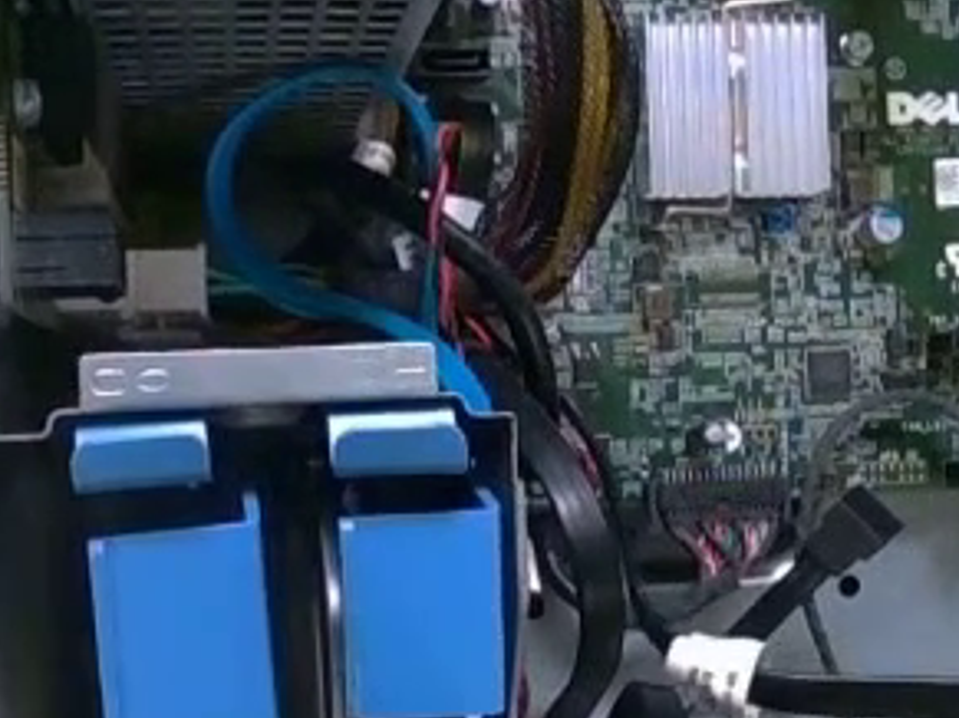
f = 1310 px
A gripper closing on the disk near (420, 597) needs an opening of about 0.019 m.
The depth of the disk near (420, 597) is 0.162 m.
